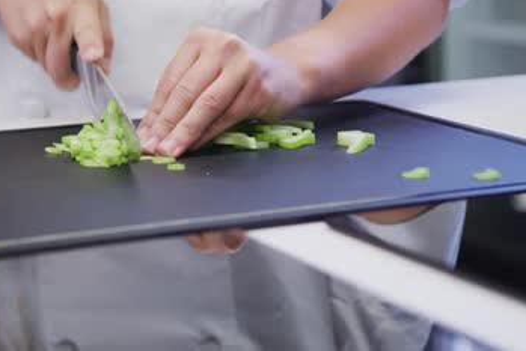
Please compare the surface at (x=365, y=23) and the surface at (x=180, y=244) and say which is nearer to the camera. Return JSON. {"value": "surface at (x=180, y=244)"}
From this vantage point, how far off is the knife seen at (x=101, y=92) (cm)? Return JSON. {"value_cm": 162}
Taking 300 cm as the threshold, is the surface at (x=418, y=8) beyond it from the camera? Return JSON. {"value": false}
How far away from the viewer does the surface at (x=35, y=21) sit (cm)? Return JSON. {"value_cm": 153}
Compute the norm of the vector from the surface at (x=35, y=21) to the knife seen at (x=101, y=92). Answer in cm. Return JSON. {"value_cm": 12}
